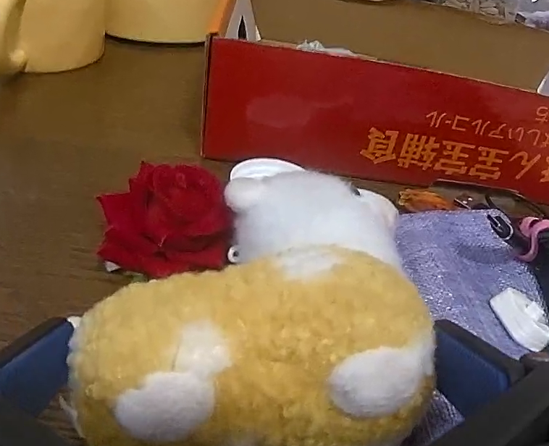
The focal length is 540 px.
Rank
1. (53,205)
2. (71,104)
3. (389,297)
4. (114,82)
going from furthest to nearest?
(114,82) → (71,104) → (53,205) → (389,297)

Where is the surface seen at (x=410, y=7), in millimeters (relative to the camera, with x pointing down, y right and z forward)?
(-191, 123, 447)

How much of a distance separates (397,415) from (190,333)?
51 mm

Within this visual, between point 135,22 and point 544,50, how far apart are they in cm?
38.7

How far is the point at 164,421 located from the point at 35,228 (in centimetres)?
14.9

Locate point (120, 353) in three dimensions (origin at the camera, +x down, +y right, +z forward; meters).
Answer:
(0.029, -0.033, 0.113)

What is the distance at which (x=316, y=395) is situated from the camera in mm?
115

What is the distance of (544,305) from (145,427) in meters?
0.16

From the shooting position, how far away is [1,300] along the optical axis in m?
0.19

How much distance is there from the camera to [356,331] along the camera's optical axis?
0.12 m

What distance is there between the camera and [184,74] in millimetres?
394

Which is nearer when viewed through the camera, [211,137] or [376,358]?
[376,358]

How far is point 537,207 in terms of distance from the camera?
0.30 m

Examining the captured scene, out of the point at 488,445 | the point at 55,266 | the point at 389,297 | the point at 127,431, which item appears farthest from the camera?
the point at 55,266

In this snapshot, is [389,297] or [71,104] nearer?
[389,297]

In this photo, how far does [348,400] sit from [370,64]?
0.607 feet

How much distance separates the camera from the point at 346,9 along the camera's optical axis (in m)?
0.45

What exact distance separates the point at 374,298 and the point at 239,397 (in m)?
0.04

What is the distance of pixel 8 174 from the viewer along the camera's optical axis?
0.26m

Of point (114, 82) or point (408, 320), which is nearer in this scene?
point (408, 320)

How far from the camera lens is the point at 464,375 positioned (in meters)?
0.12

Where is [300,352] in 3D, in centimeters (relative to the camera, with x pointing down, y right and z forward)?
(2.9, 0.6, 11.8)

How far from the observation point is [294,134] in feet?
0.92
